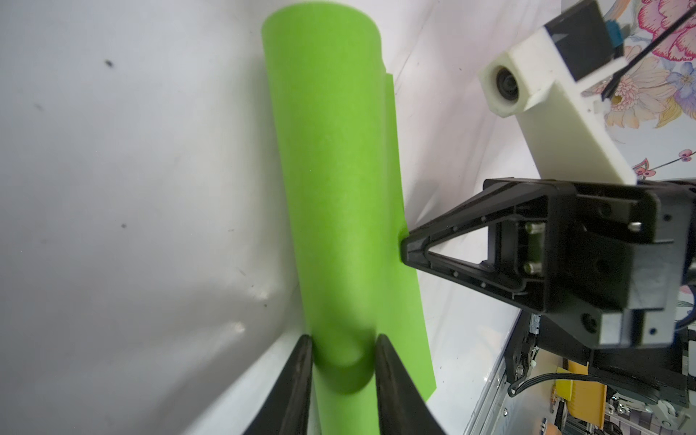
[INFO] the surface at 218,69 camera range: 7.9 centimetres
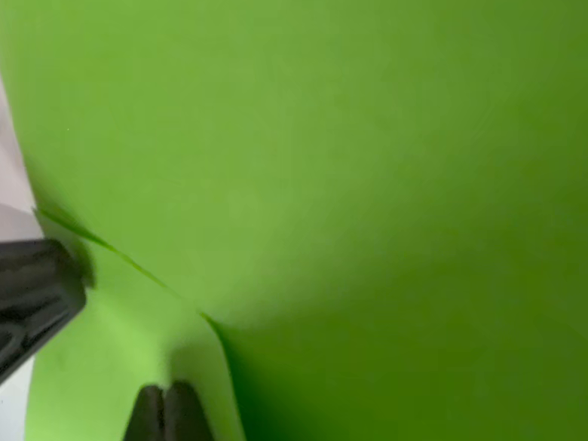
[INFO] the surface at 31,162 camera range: 9.4 centimetres
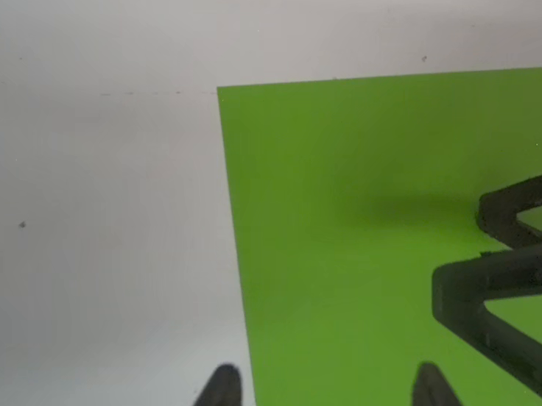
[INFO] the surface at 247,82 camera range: 18.1 centimetres
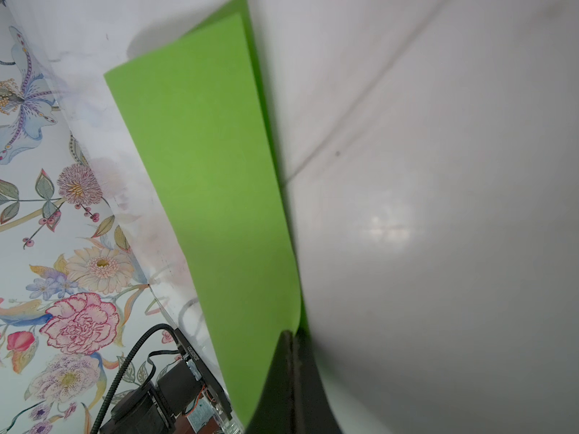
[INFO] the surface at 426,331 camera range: 5.2 centimetres
